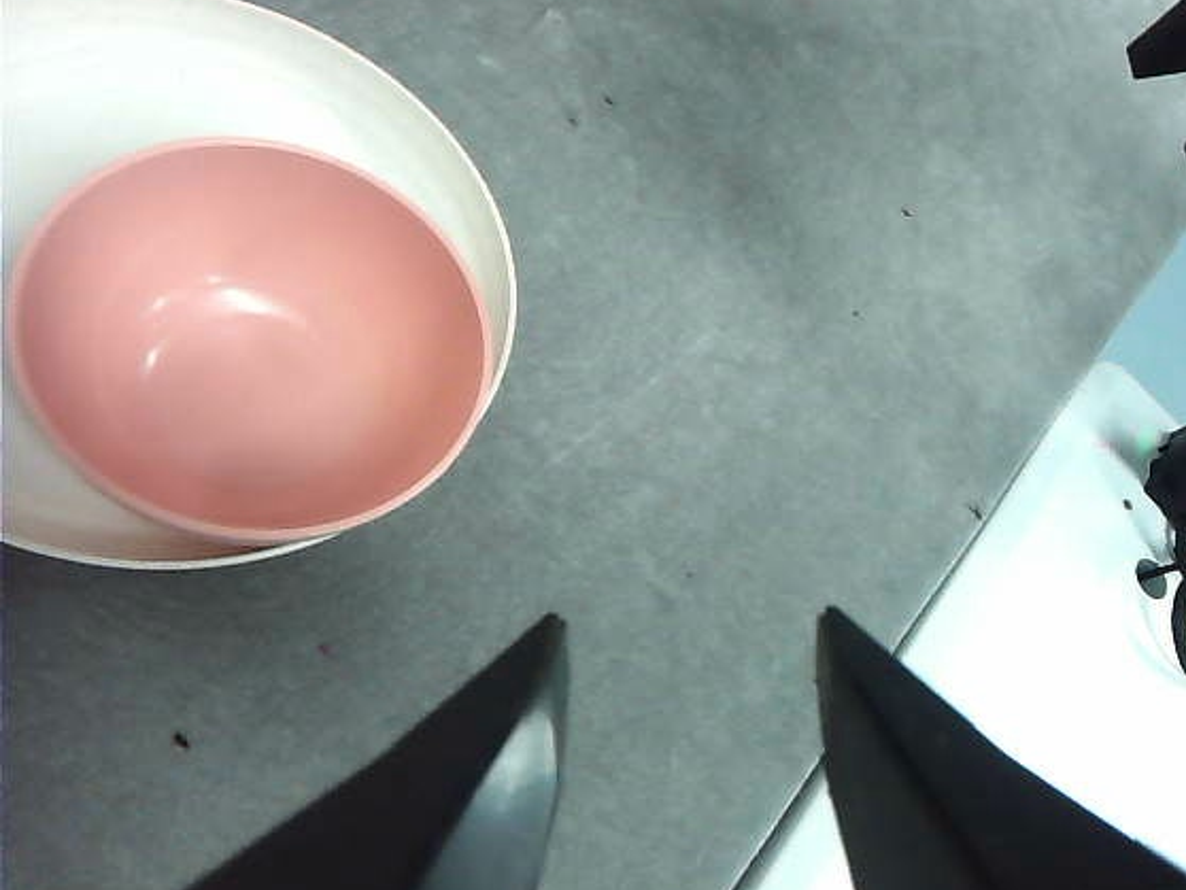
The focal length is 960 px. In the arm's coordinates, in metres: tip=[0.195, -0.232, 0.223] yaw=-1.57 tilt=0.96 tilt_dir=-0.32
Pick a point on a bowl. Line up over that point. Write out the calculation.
Bowl: at (251, 343)
Where the gripper would land: (417, 836)
Error right in the image ~ -0.074 m
Error up in the image ~ 0.125 m
Image right, in the arm's axes = (cos(yaw), sin(yaw)) = (cos(-1.57), sin(-1.57)) = (0.001, -1.000)
Image up, in the arm's axes = (-sin(yaw), cos(yaw)) = (1.000, 0.001)
Move = error right * image right + error up * image up = -0.074 * (0.001, -1.000) + 0.125 * (1.000, 0.001) = (0.125, 0.074) m
Goal = tip + move = (0.195, -0.232) + (0.125, 0.074) = (0.320, -0.158) m
Length of the move = sqrt(0.125**2 + 0.074**2) = 0.145 m
Lined up already (within 0.02 m)? 0.145 >= 0.02, so no
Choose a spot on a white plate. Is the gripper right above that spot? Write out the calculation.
White plate: at (115, 69)
Where the gripper would land: (417, 836)
Error right in the image ~ -0.127 m
Error up in the image ~ 0.195 m
Image right, in the arm's axes = (cos(yaw), sin(yaw)) = (cos(-1.57), sin(-1.57)) = (0.001, -1.000)
Image up, in the arm's axes = (-sin(yaw), cos(yaw)) = (1.000, 0.001)
Move = error right * image right + error up * image up = -0.127 * (0.001, -1.000) + 0.195 * (1.000, 0.001) = (0.195, 0.127) m
Goal = tip + move = (0.195, -0.232) + (0.195, 0.127) = (0.390, -0.105) m
Length of the move = sqrt(0.195**2 + 0.127**2) = 0.233 m
Lined up (within 0.02 m)? 0.233 >= 0.02, so no
